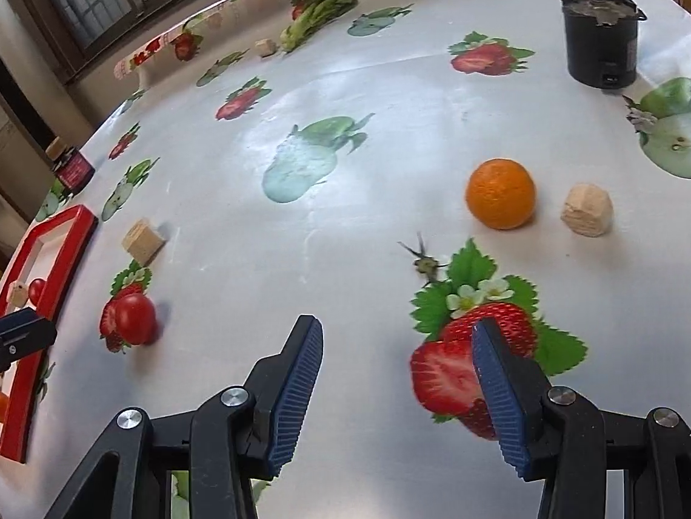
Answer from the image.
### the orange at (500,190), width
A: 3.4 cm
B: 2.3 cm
A

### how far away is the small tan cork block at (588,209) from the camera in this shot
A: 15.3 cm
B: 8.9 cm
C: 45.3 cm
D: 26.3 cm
A

